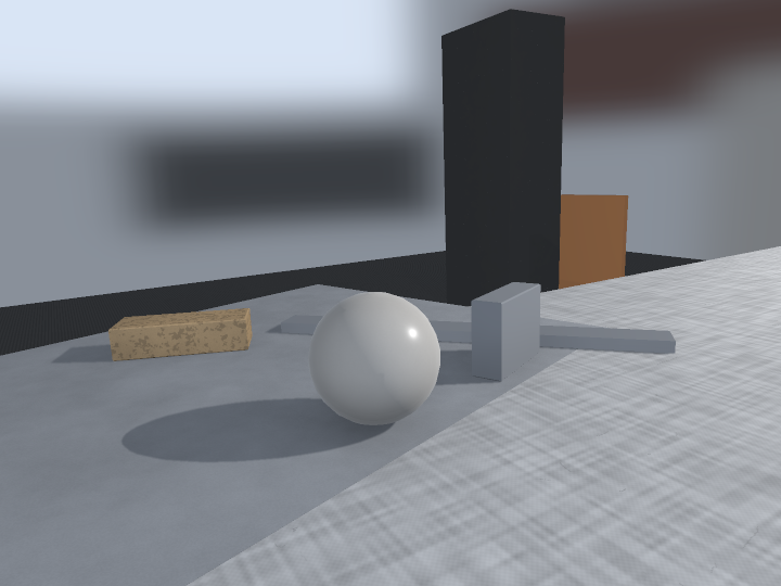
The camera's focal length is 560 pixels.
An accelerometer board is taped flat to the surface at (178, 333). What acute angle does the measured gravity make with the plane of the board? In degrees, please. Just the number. 0
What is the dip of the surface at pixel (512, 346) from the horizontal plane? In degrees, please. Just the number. 90
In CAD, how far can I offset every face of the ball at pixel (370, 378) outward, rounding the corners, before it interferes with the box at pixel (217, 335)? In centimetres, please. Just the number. 13
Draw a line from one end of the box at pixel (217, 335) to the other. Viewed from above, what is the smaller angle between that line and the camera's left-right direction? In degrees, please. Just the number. 9
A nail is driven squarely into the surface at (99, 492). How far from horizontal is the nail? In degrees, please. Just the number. 90
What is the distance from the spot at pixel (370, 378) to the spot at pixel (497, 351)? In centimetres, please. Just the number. 11
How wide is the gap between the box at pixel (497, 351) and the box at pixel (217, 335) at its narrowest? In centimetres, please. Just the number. 17
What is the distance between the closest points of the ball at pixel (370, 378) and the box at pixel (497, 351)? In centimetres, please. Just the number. 5
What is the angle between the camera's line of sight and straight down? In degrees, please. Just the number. 78
